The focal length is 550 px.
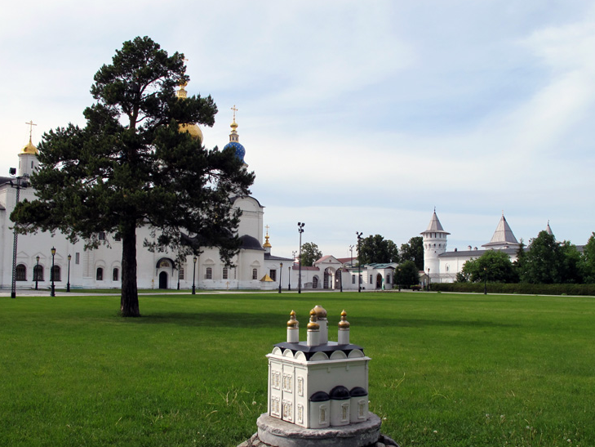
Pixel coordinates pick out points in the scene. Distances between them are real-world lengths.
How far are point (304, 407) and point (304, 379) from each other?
0.26 meters

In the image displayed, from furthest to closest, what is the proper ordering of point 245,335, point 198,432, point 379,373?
point 245,335
point 379,373
point 198,432

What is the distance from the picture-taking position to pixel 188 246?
915 inches

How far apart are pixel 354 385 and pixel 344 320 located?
656mm

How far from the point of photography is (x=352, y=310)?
2793 centimetres

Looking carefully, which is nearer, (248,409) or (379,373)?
(248,409)

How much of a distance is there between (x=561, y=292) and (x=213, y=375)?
2622 inches

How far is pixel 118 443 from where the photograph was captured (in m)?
5.92

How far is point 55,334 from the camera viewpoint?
1519 cm

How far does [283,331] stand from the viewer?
1665 cm

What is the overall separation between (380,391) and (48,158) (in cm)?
1711

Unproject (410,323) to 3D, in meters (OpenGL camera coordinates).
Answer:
(4.27, -3.75, -20.35)

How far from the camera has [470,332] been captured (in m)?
17.0

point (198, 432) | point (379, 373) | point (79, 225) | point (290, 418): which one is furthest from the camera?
point (79, 225)

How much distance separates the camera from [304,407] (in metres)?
5.15

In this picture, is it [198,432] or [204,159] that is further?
[204,159]

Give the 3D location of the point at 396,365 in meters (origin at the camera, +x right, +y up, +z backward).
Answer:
(1.96, -2.82, -10.71)

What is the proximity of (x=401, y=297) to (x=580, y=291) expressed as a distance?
96.7 ft

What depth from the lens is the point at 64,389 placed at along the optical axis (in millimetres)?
8383

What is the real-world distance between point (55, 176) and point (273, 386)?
1771 centimetres

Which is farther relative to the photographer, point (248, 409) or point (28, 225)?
point (28, 225)

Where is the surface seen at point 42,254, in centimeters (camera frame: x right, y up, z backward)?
(-2685, -330, -5794)

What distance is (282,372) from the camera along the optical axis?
218 inches
